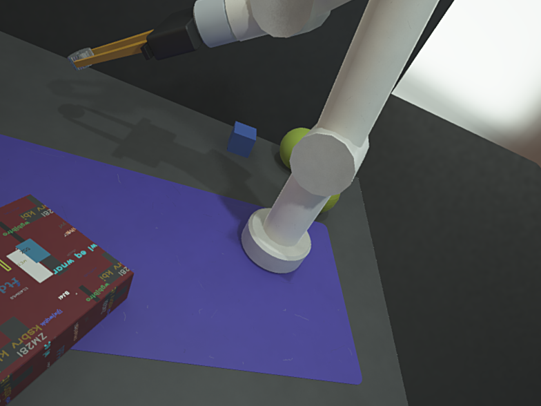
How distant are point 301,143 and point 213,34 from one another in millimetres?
167

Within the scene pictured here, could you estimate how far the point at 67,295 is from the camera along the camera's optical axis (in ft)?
0.980

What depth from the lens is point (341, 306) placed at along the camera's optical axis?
1.559 feet

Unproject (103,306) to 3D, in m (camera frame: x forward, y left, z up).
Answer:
(0.320, 0.148, -0.091)

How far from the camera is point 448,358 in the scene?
69.60 inches

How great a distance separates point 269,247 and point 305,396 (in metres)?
0.168

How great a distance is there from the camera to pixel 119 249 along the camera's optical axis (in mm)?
402

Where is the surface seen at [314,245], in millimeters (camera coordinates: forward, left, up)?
(542, -66, -64)

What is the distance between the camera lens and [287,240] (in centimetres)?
45.5

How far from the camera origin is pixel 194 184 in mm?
532

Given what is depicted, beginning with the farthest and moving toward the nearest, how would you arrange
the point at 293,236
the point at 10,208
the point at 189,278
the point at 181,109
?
1. the point at 181,109
2. the point at 293,236
3. the point at 189,278
4. the point at 10,208

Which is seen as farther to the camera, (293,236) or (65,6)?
(65,6)

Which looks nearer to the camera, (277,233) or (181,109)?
(277,233)

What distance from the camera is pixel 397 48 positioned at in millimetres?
309

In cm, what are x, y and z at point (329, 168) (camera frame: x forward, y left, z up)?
(36.8, -6.0, 3.6)

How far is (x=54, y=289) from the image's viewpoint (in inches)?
11.73

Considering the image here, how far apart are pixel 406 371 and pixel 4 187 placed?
5.549 ft

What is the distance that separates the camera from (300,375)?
1.254 feet

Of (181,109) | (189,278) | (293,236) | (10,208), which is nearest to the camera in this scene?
(10,208)

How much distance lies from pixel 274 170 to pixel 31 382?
1.499 ft

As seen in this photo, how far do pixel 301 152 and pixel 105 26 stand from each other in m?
0.585

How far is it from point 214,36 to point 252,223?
0.743 ft

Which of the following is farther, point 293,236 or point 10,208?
point 293,236
